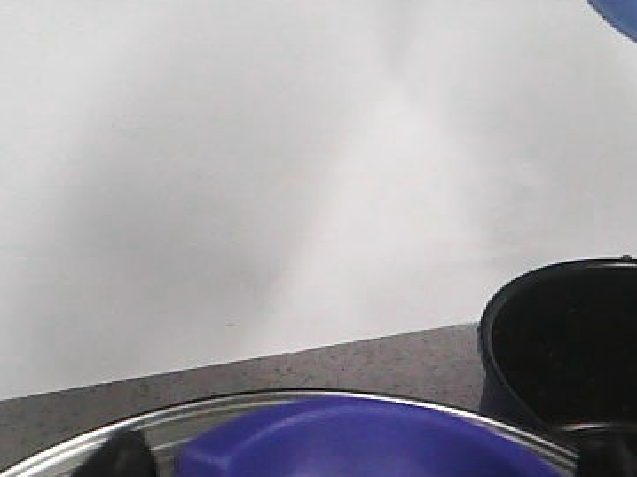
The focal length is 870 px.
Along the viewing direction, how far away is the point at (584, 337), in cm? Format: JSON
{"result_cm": 38.8}
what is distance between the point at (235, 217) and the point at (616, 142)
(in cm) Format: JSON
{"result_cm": 26.9}
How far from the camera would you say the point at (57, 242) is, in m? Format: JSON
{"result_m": 0.460}
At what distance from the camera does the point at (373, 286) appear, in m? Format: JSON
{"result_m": 0.556}
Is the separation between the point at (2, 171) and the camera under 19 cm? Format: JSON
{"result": false}
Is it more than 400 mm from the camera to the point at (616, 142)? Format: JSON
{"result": true}
